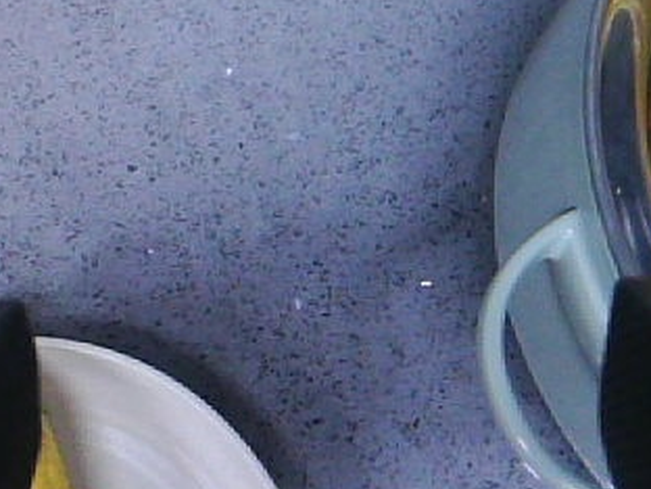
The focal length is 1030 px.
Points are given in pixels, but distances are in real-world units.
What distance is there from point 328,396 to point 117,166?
0.115 m

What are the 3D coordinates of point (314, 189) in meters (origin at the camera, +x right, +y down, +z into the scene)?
(-0.004, -0.021, 0.388)

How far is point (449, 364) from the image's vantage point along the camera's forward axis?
1.229 feet

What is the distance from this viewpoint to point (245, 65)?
1.310 feet

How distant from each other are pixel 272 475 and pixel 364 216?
9.5 cm

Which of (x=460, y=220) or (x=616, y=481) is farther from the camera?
(x=460, y=220)

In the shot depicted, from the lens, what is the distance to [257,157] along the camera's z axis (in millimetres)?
391

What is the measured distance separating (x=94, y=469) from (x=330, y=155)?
0.447ft

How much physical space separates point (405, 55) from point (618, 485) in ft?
0.966

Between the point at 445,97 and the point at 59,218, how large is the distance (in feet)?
0.499

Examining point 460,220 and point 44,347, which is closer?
point 44,347

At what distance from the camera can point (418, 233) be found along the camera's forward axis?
0.384 meters

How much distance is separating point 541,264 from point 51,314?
187 mm

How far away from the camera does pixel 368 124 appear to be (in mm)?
394

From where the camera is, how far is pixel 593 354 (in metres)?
0.261

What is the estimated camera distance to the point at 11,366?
0.112m

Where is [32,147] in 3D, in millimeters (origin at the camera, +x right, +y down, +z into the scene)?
(-111, -37, 390)

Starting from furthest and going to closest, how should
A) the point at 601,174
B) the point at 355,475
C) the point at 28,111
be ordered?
the point at 28,111, the point at 355,475, the point at 601,174

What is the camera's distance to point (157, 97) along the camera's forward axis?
1.298 feet

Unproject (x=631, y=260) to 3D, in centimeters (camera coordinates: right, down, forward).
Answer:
(7.0, 0.3, 24.2)

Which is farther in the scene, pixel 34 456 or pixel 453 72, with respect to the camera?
pixel 453 72

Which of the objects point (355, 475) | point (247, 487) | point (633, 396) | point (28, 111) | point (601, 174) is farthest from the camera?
point (28, 111)

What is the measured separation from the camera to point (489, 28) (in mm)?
400
